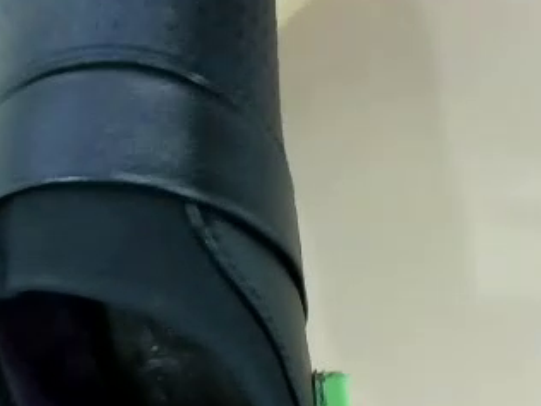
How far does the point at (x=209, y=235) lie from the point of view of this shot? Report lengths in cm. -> 9.4 centimeters
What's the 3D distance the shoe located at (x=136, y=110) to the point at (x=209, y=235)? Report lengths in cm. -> 2.3 centimeters
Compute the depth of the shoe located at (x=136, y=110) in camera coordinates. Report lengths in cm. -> 9.6 centimeters
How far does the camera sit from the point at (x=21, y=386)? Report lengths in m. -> 0.113 meters
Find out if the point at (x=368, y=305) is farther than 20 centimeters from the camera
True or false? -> true
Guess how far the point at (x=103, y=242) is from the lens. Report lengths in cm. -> 8.7 centimeters
